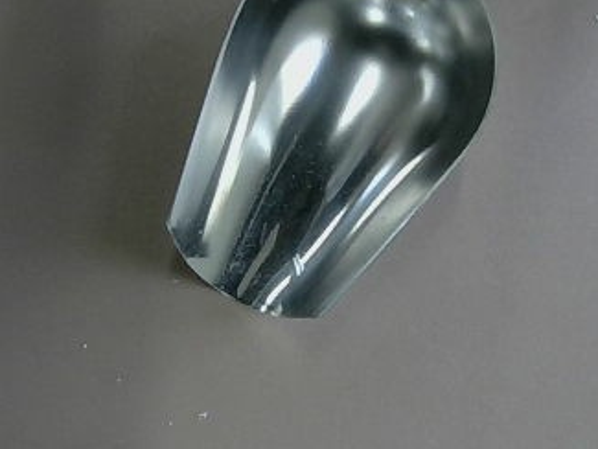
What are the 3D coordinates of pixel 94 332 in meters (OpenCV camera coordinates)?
(-0.080, 0.043, 0.336)

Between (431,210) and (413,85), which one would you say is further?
(431,210)

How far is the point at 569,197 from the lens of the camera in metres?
0.347

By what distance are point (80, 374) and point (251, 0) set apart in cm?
15.7

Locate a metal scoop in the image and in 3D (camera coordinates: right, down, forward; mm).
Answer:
(332, 144), at (13, -30, 321)

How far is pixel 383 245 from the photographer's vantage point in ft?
1.037

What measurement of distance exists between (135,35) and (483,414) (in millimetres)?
206

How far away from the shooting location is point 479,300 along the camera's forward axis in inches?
13.51

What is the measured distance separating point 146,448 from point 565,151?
0.680 ft

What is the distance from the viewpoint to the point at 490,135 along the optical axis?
1.139 feet

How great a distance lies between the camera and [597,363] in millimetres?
343

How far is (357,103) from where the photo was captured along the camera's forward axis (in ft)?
1.057

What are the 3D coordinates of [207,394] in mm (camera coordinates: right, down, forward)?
(-36, 68, 337)

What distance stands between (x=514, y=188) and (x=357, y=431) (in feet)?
0.385

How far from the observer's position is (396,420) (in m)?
0.339

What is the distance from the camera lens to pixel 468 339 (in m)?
0.342

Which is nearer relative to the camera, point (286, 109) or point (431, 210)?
point (286, 109)
